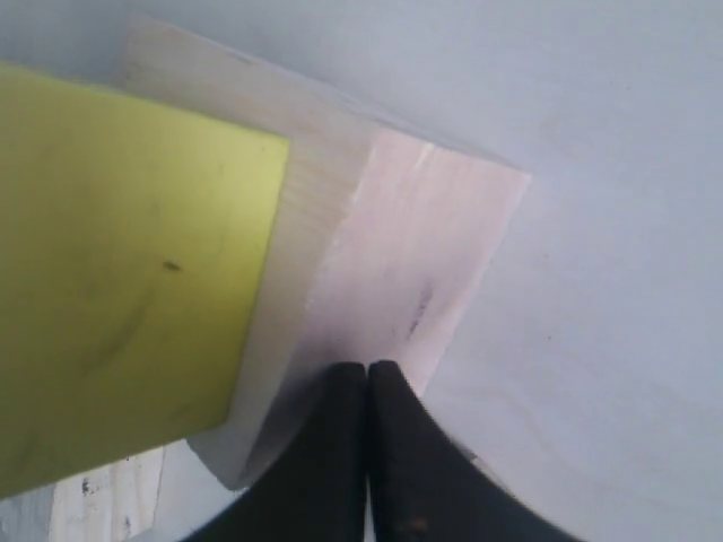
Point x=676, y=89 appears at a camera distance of 13.6 cm.
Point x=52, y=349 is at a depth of 7.7 cm.
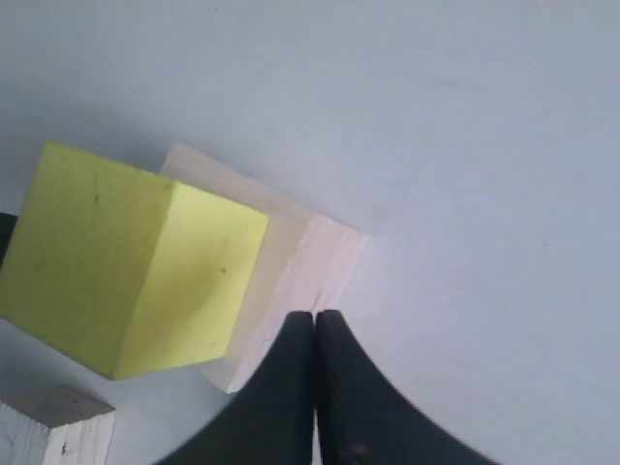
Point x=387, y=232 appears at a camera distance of 25.6 cm.
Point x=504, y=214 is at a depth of 23.5 cm.
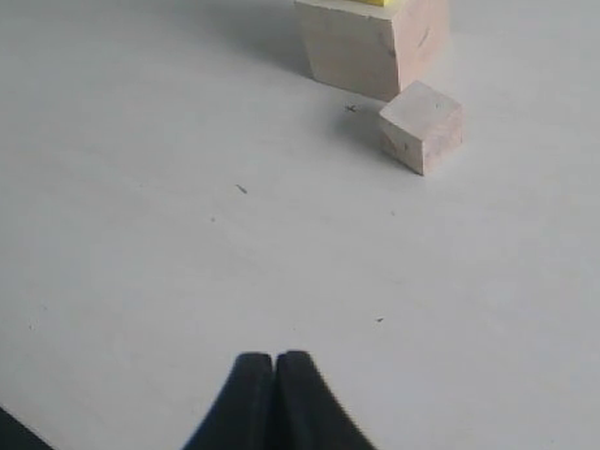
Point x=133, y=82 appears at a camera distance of 58.0 cm.
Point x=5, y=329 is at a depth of 45.8 cm.
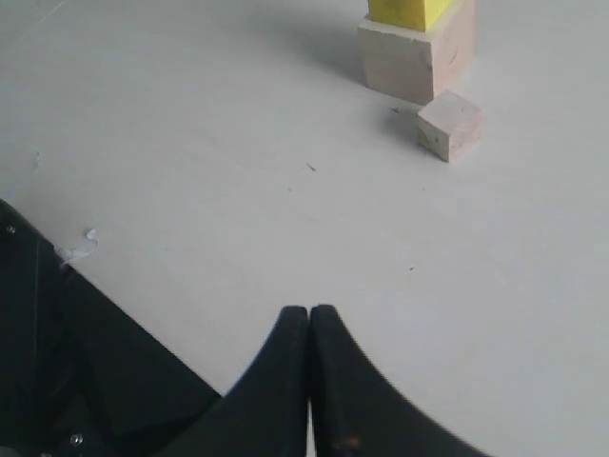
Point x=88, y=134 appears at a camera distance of 61.0 cm.
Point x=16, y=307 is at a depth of 48.3 cm.
